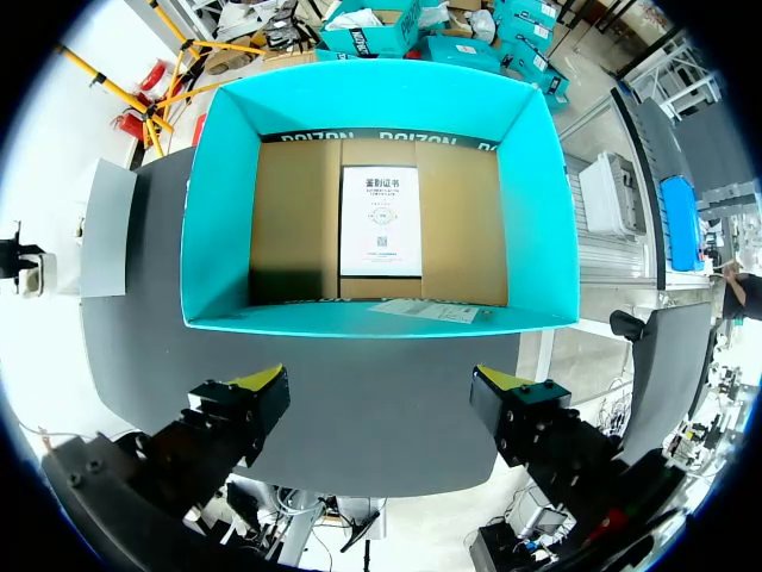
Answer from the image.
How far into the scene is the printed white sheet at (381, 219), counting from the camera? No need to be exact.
0.35 metres

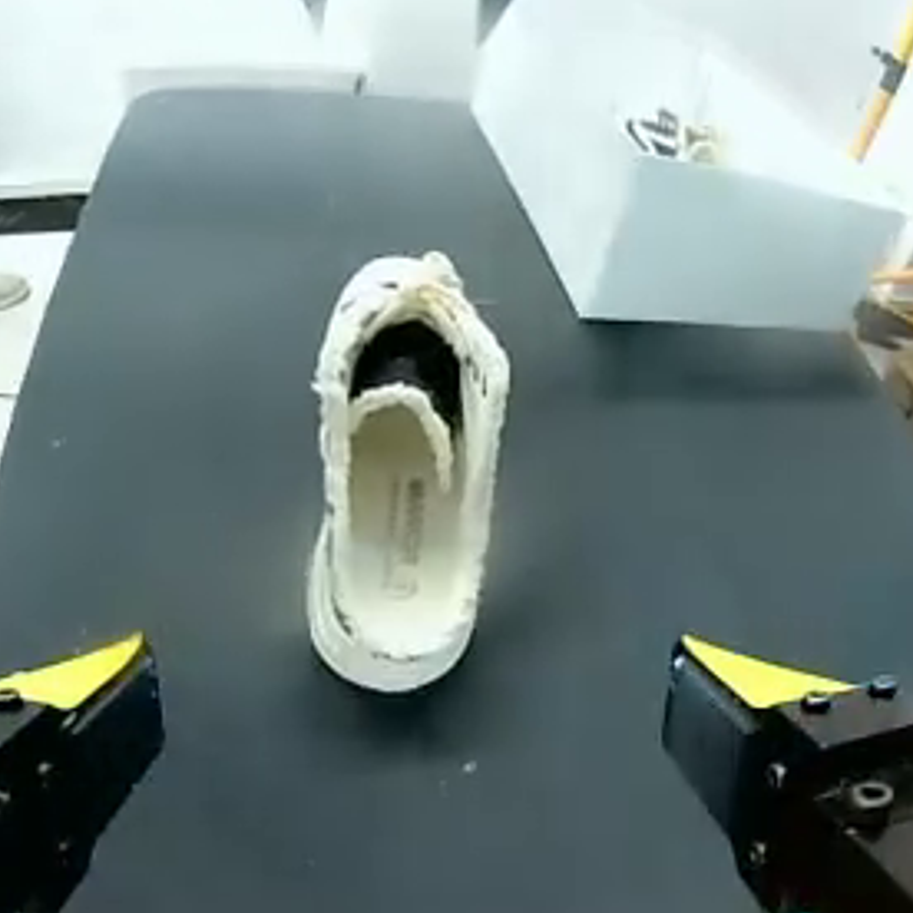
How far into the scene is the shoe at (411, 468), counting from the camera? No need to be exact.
0.32 metres

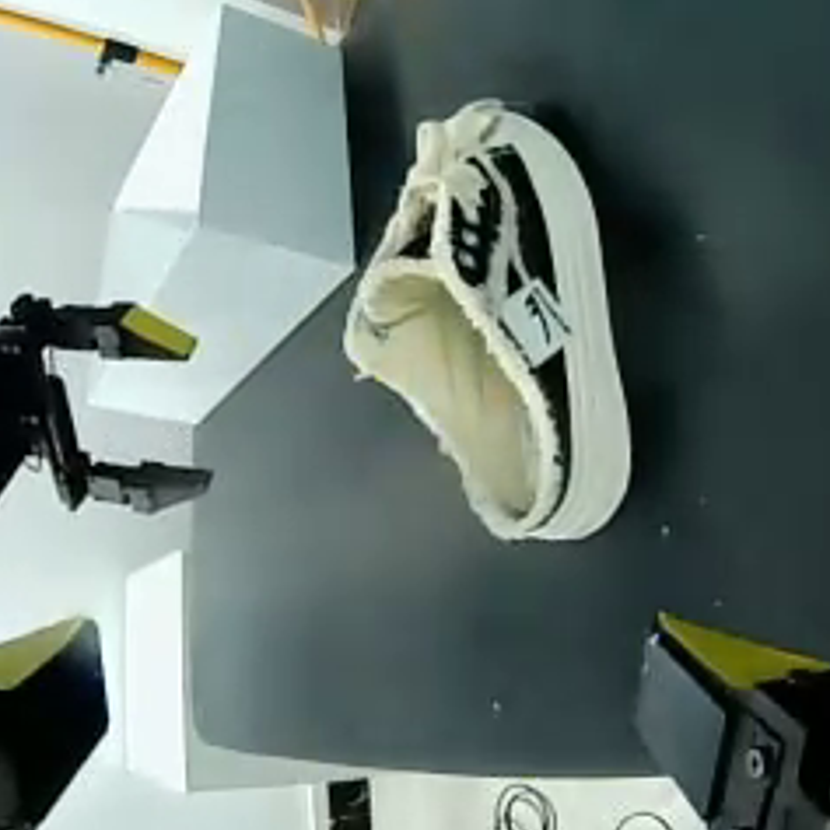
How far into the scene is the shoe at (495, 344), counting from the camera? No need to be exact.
0.32 metres

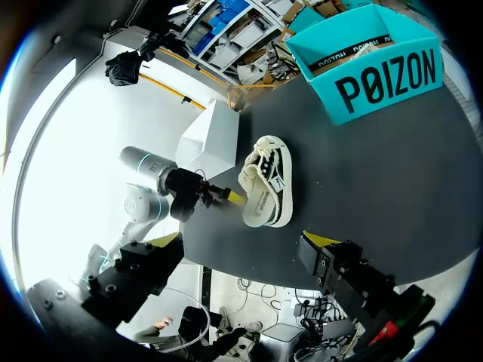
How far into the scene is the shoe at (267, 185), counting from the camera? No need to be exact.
0.32 metres

